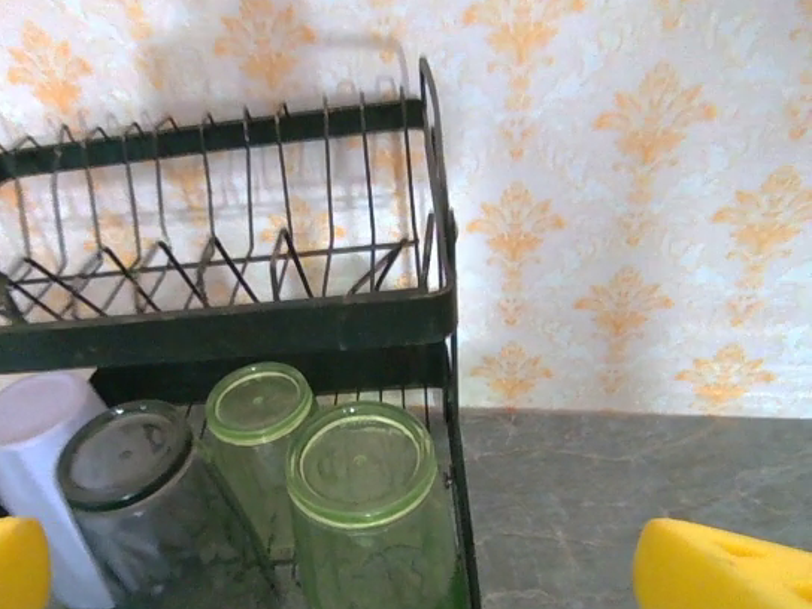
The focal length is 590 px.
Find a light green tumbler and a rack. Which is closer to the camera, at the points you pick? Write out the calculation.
Light green tumbler: at (375, 545), depth ≈ 22.2 cm
Rack: at (166, 254), depth ≈ 41.7 cm
Depths: 22.2 < 41.7
Answer: light green tumbler
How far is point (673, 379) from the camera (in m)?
0.414
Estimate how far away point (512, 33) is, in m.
0.304
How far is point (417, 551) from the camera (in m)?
0.233
